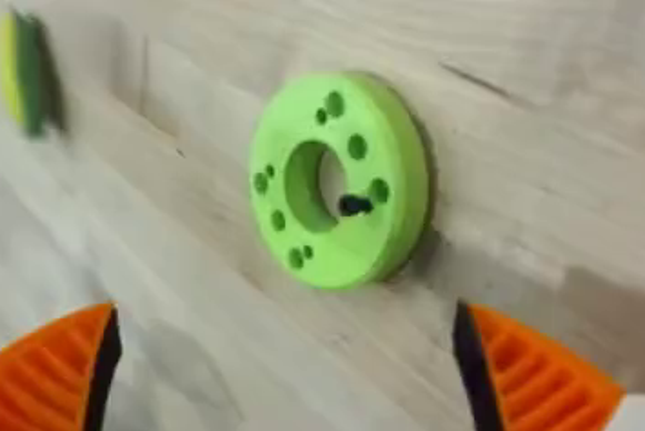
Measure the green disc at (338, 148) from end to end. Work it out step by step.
True size ≈ 8.7 cm
Endpoints: (338, 73), (338, 288)
Size in pixels = 288 − 73 = 215 px
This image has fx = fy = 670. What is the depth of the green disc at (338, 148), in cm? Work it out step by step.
Depth = focal length × true size / size in pixels = 670 × 8.7 / 215 = 27.1 cm
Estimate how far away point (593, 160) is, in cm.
21.6
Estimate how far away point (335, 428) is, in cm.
32.9
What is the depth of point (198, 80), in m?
0.36
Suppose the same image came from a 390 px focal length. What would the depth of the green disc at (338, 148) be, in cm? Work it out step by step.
Depth = focal length × true size / size in pixels = 390 × 8.7 / 215 = 15.8 cm
